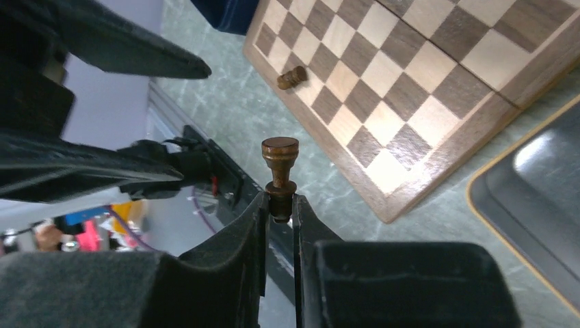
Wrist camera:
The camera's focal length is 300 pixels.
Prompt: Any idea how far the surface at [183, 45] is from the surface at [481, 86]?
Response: 20.3 in

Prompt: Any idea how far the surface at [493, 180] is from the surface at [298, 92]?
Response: 8.1 in

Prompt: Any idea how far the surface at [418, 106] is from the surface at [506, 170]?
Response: 3.2 in

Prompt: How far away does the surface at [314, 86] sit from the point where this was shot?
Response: 12.5 in

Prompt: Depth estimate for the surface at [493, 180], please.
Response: 9.0 in

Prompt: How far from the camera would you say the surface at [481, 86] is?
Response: 8.2 in

